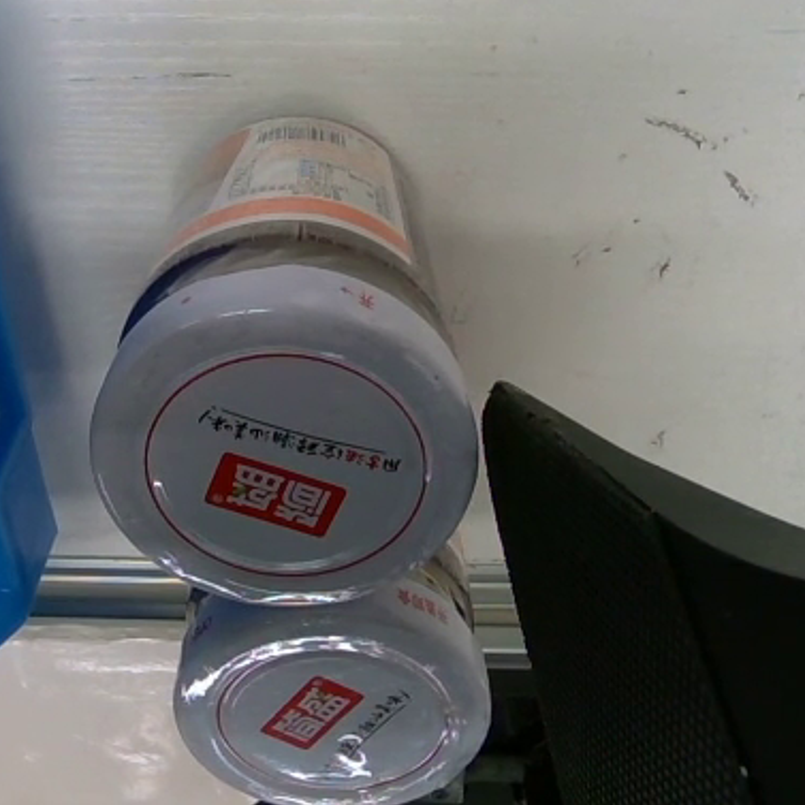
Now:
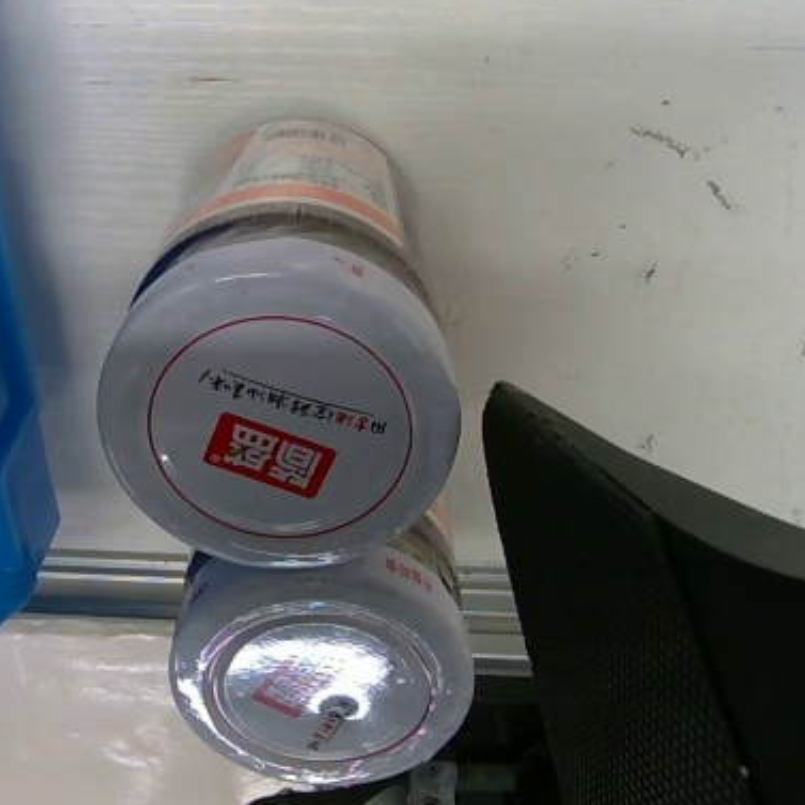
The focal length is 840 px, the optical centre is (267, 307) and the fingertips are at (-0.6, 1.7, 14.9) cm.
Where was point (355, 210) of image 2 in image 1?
[360, 226]
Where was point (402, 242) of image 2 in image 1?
[410, 257]
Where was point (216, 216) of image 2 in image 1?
[212, 236]
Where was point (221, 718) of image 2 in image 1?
[228, 751]
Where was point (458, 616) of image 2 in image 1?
[471, 640]
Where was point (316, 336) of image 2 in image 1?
[323, 374]
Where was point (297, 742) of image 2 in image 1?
[309, 772]
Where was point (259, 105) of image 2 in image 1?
[253, 101]
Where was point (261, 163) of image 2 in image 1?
[257, 170]
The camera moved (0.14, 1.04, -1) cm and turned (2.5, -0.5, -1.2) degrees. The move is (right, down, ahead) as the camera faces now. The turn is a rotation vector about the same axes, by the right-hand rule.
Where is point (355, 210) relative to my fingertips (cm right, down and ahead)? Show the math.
Match in image 1: (360, 226)
Lens distortion: small
Without the rotation = (360, 226) rotated by (-2.5, 0.5, 1.2) degrees = (368, 265)
Disparity in y = 265 - 210 = 55 px
Pixels from centre = 265 - 307 = -42 px
Depth = (focal length * move down - pixels from centre * move ahead) / disparity = (840 * 1.04 - (-42) * (-1)) / 55 = (873.6 - 42) / 55 = 831.6 / 55 = 15.1 cm
Right of the camera = (x - centre x) * depth / focal length = (355 - 267) * 15.1 / 840 = 1.6 cm
Down from the camera = (y - centre y) * depth / focal length = (210 - 307) * 15.1 / 840 = -1.7 cm
From the fingertips = (right, down, depth) - fingertips = (1.6, -1.7, 15.1) - (-0.6, 1.7, 14.9) = (2.2, -3.4, 0.2) cm
Is that point where the fingertips would close? no
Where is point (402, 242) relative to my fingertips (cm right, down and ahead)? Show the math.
Match in image 1: (410, 257)
Lens distortion: small
Without the rotation = (410, 257) rotated by (-2.5, 0.5, 1.2) degrees = (418, 297)
Disparity in y = 297 - 242 = 55 px
Pixels from centre = 297 - 307 = -10 px
Depth = (focal length * move down - pixels from centre * move ahead) / disparity = (840 * 1.04 - (-10) * (-1)) / 55 = (873.6 - 10) / 55 = 863.6 / 55 = 15.7 cm
Right of the camera = (x - centre x) * depth / focal length = (402 - 267) * 15.7 / 840 = 2.5 cm
Down from the camera = (y - centre y) * depth / focal length = (242 - 307) * 15.7 / 840 = -1.2 cm
From the fingertips = (right, down, depth) - fingertips = (2.5, -1.2, 15.7) - (-0.6, 1.7, 14.9) = (3.1, -2.9, 0.8) cm
Is that point where the fingertips would close? no
